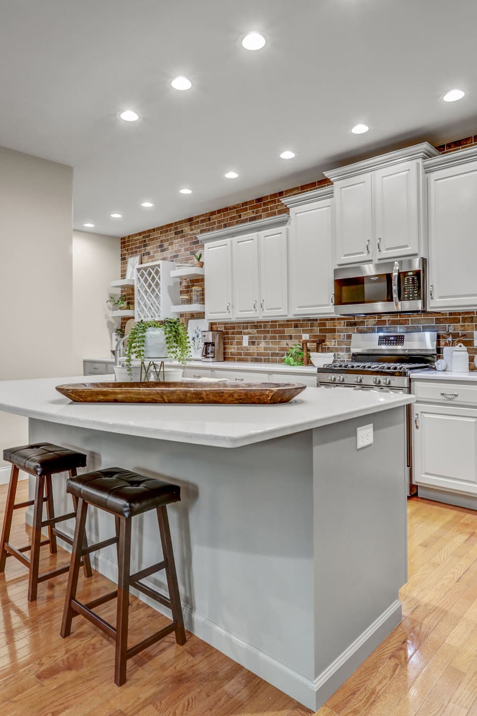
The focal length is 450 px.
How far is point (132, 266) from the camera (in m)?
6.32
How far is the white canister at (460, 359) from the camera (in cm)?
329.5
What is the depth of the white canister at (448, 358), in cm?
344.9
